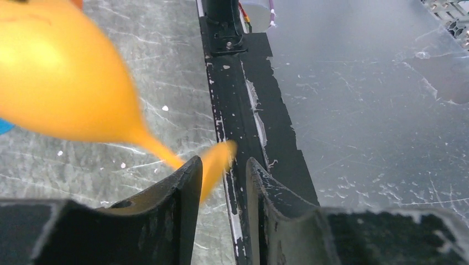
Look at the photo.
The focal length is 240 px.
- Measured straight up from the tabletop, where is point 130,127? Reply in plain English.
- Relative to the tabletop, the height of point 130,127 is 178 millimetres.
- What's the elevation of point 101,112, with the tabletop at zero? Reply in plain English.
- Relative to the tabletop, the height of point 101,112 is 194 millimetres.
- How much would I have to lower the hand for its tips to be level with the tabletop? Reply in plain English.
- To bring its tips level with the tabletop, the hand must descend 170 millimetres.
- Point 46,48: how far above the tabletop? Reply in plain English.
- Measured up from the tabletop, point 46,48 is at 228 millimetres.
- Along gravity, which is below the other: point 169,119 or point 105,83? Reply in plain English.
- Of point 169,119 and point 105,83, point 169,119 is lower.
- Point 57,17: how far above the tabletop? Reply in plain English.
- Measured up from the tabletop, point 57,17 is at 231 millimetres.
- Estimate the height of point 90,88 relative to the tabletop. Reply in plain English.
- Point 90,88 is 207 millimetres above the tabletop.
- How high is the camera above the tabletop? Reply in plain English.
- The lens's height over the tabletop is 309 millimetres.
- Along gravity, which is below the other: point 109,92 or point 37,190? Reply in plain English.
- Of point 109,92 and point 37,190, point 37,190 is lower.
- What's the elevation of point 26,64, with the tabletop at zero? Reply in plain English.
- Point 26,64 is 226 millimetres above the tabletop.
